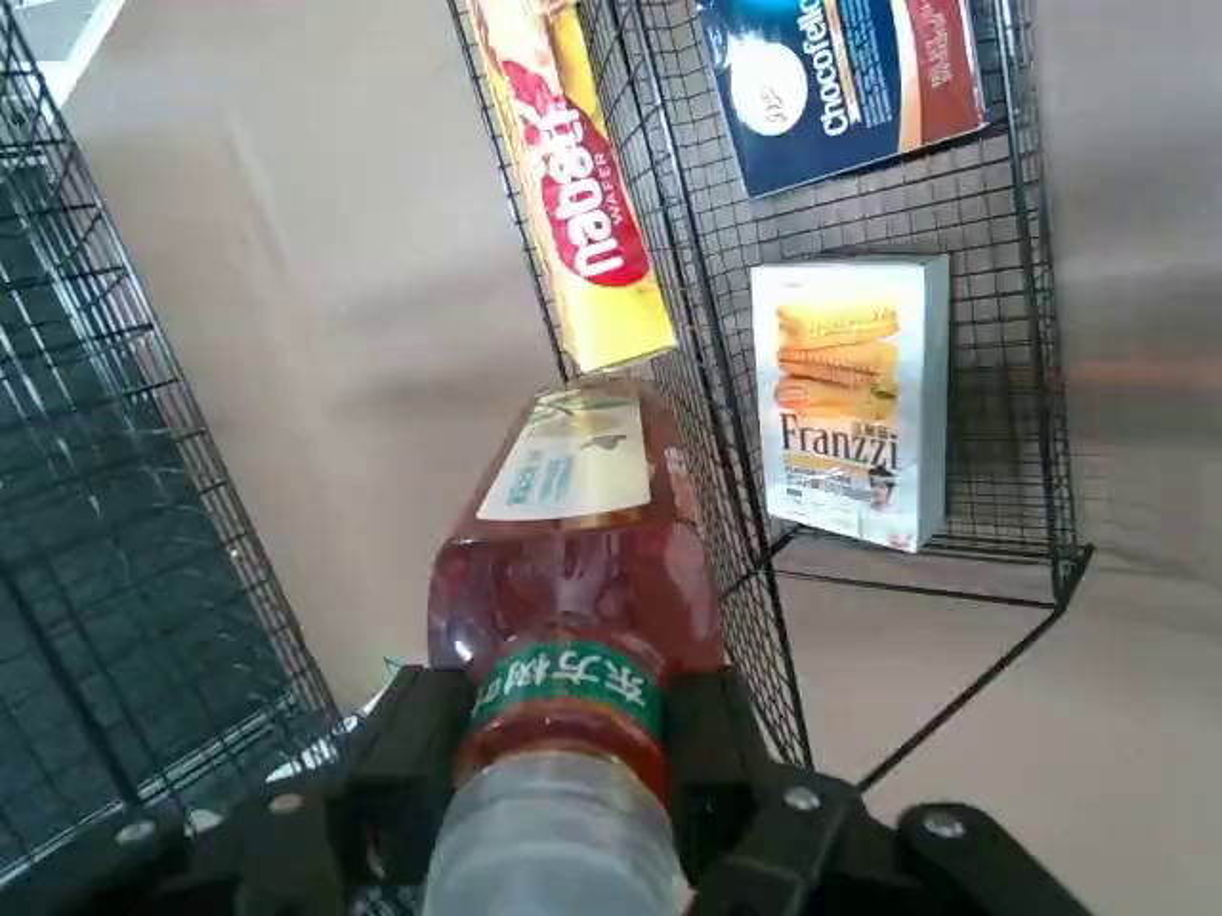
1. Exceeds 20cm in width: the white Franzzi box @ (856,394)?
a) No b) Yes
a)
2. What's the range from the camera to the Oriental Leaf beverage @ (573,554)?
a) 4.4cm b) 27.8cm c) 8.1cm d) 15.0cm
d)
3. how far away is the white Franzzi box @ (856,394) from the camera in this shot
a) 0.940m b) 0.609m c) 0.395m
c)
